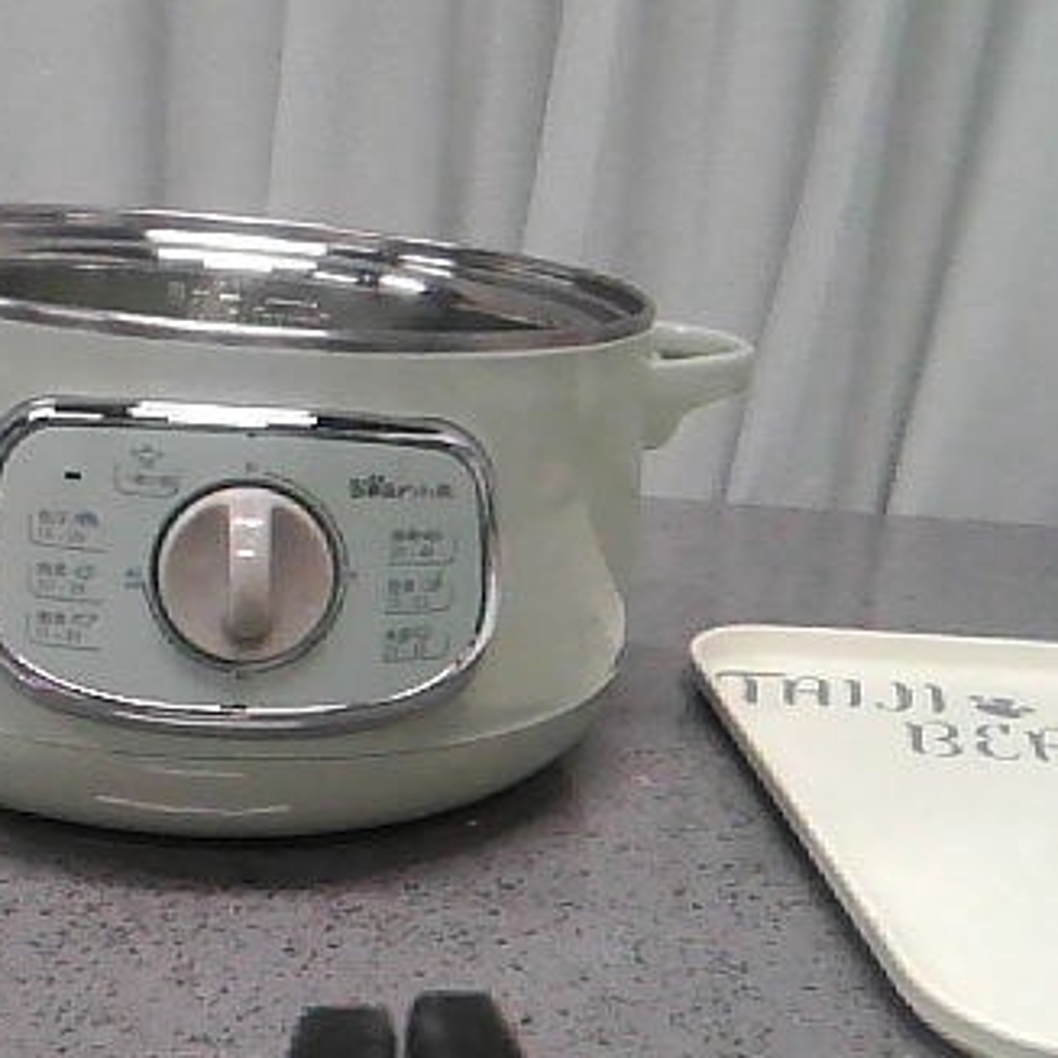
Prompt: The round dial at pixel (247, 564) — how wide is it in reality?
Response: 38 mm

